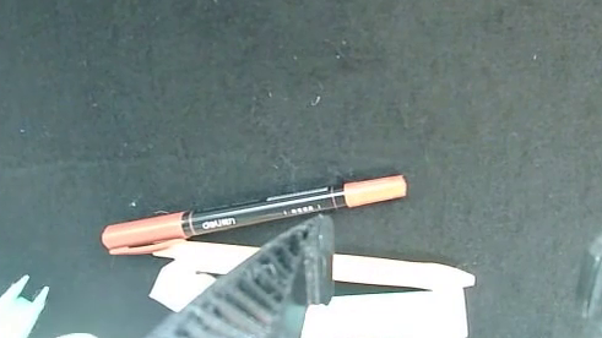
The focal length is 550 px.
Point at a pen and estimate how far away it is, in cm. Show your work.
Pixel: (148, 235)
Edges: (104, 244), (407, 183)
Size in pixels = sqrt((407 - 104)**2 + (244 - 183)**2) = 309 px
Actual size ~ 14.2 cm
Distance = focal length * actual size / size in pixels = 550 * 14.2 / 309 = 25.3 cm
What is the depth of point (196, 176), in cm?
25.7
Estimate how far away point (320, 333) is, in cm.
25.6
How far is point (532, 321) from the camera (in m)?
0.246
